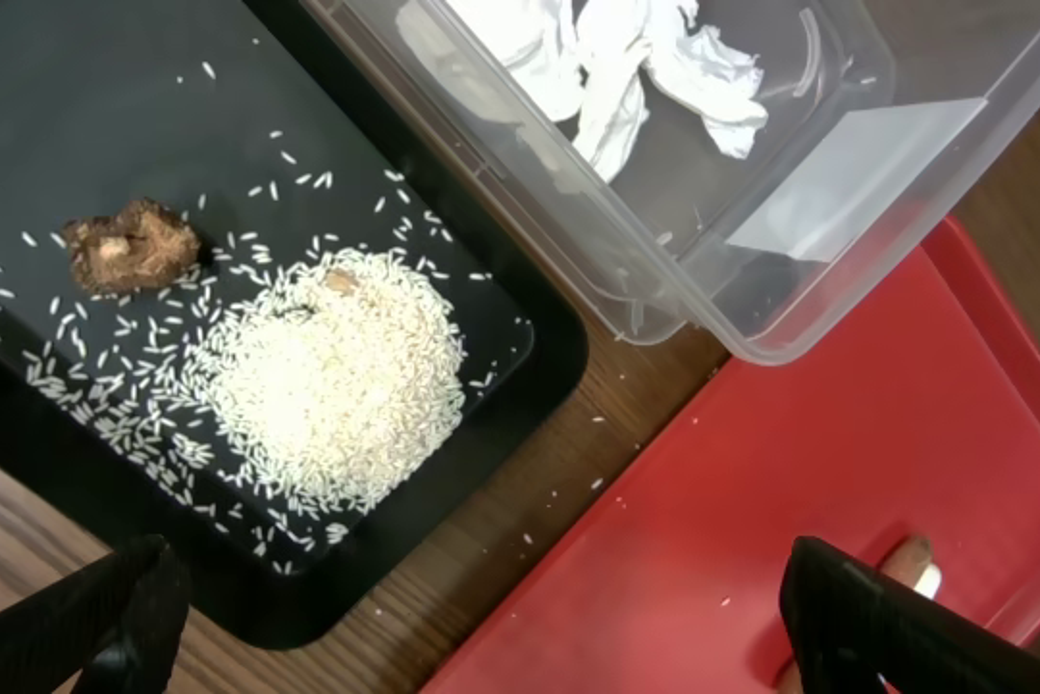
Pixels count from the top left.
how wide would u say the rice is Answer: 10.9 cm
